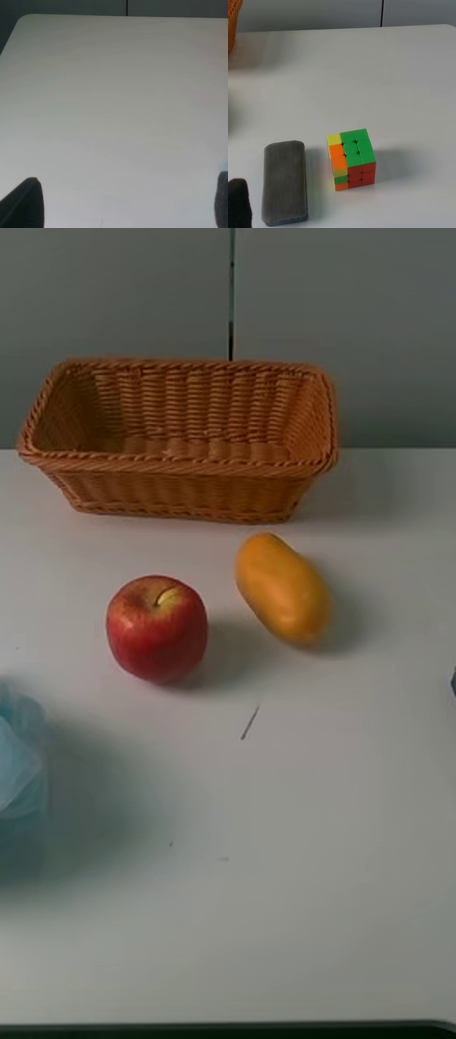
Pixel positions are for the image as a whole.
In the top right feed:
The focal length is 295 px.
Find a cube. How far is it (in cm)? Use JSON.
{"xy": [351, 159], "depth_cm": 33.5}
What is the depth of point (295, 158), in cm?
38.4
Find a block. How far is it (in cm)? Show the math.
Position in the image: (285, 182)
Endpoints: (263, 184), (306, 182)
Apparent size = sqrt((306 - 263)**2 + (184 - 182)**2) = 43 px
Real size ~ 5.1 cm
Depth = focal length * real size / apparent size = 295 * 5.1 / 43 = 35.0 cm
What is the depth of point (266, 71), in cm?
52.7
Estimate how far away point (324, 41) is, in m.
0.585
